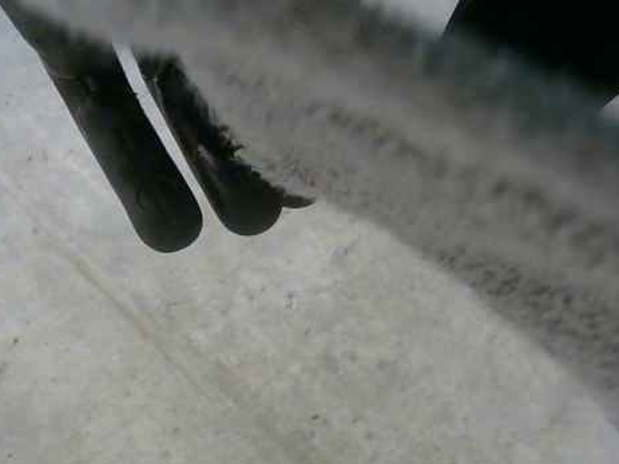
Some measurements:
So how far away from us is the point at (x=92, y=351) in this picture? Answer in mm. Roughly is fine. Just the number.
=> 717
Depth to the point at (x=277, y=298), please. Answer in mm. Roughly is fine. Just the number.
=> 805
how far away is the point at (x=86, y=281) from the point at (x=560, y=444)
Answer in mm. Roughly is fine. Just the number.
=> 736
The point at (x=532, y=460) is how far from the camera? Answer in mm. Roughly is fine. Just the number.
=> 740
